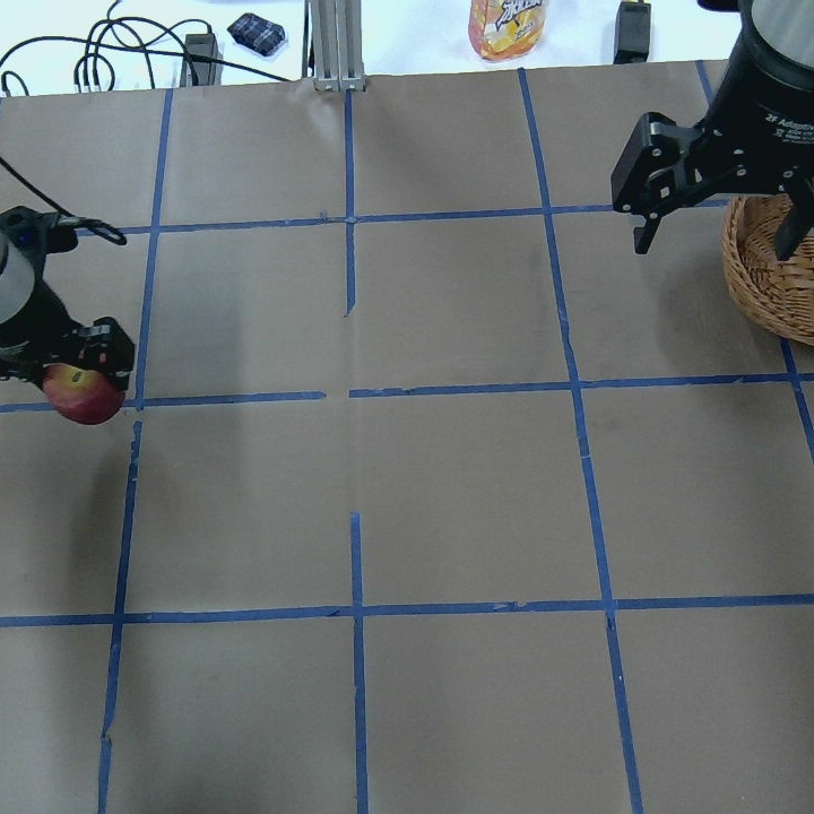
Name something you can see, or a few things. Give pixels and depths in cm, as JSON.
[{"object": "dark blue pouch", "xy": [263, 36], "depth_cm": 120.4}, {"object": "black power adapter", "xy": [202, 60], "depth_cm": 118.4}, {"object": "aluminium frame post", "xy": [336, 25], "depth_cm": 97.2}, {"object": "black cable bundle", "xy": [191, 41], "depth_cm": 121.1}, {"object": "orange juice bottle", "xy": [500, 31], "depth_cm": 113.8}, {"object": "black adapter", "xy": [632, 22], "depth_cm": 116.6}]
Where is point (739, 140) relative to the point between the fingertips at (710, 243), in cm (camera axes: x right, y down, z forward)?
-3.9, -3.2, -11.5
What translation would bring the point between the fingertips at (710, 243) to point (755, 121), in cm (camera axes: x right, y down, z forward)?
-3.8, -3.7, -13.0
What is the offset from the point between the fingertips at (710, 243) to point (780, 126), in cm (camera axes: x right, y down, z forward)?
-2.9, -3.2, -13.8
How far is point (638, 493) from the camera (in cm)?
82.4
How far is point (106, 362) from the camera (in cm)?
74.8
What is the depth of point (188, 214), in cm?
99.7
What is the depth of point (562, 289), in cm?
92.4
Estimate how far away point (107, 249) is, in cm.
98.2
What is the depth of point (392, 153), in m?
1.027
